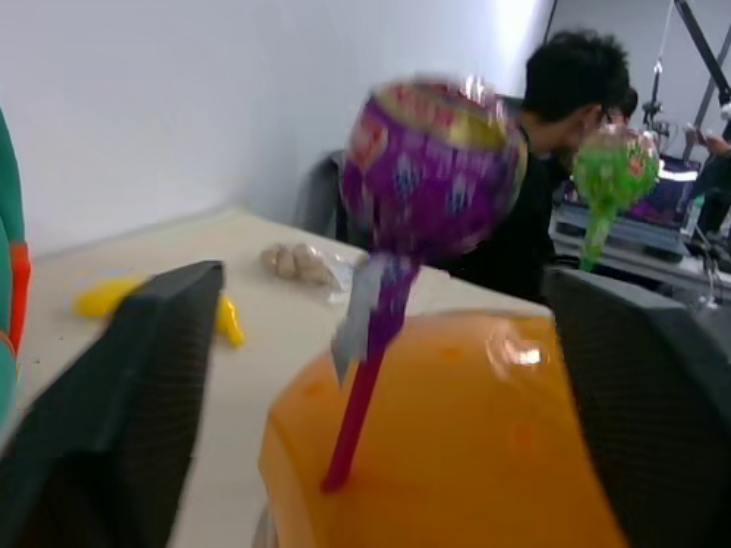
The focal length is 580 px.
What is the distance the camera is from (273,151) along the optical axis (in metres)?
0.913

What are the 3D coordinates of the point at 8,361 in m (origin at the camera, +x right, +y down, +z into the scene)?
(-0.191, 0.047, 0.303)

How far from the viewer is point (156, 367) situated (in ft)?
0.229

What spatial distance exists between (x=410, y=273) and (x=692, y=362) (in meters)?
0.054

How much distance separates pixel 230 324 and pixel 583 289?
447mm

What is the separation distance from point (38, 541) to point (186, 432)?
25 millimetres

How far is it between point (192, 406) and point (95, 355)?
0.065 feet

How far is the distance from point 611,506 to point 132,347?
0.067 m

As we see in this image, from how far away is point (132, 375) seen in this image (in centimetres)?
6.6

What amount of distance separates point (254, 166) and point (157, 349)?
2.775 ft

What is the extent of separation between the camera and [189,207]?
31.26 inches

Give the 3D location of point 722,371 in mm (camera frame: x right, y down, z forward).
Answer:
(42, 11, 70)

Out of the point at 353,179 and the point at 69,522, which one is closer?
the point at 69,522

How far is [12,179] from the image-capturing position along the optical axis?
0.959ft

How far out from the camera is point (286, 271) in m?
0.685

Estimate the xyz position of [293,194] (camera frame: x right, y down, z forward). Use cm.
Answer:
(-12.6, -14.1, 100.8)

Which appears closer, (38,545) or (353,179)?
(38,545)

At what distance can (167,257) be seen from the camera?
639mm

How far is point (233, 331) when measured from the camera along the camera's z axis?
1.651ft

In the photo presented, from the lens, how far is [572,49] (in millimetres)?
1000
